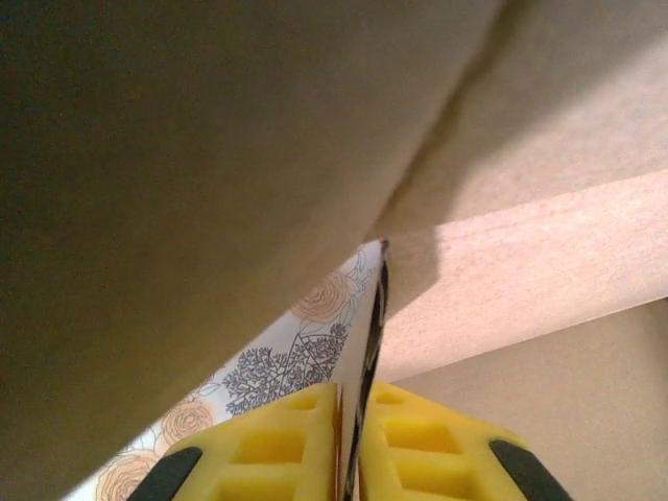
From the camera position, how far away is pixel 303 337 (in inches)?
9.69

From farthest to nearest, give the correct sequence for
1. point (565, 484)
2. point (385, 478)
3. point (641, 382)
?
point (641, 382), point (565, 484), point (385, 478)

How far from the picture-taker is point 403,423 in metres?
0.071

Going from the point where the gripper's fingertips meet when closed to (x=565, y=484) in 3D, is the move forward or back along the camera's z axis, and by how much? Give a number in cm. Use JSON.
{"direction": "forward", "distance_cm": 16.3}

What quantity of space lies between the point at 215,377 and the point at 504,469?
0.205m

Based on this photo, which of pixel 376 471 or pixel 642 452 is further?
pixel 642 452

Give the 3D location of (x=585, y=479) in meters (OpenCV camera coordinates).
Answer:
(0.160, 0.148, 0.260)

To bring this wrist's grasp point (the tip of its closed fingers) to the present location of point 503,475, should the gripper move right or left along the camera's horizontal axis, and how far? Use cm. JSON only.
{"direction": "right", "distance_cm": 2.1}

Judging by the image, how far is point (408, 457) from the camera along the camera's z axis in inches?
2.36

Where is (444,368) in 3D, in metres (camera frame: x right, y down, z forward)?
(0.068, 0.075, 0.257)

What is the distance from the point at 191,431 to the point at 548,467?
0.222 m

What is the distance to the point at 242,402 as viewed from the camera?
0.234 m

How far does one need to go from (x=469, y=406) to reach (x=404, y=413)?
0.207 m

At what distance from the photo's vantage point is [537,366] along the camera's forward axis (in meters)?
0.267

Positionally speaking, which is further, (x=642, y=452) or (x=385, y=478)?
(x=642, y=452)

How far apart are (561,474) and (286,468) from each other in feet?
0.896

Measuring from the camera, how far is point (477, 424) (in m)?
0.069

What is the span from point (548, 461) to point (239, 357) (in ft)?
0.679

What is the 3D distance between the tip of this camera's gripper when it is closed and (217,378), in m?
0.163

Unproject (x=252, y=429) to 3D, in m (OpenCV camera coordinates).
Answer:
(-0.015, 0.031, 0.070)

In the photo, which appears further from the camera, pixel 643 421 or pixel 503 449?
pixel 643 421

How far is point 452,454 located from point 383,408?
0.018 metres

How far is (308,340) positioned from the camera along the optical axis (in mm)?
246

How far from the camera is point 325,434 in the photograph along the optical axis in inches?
2.65

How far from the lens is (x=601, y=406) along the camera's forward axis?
270 mm

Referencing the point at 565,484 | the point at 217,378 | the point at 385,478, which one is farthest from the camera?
the point at 565,484

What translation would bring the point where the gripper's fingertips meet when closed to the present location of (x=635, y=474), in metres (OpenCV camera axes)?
(0.195, 0.113, 0.173)
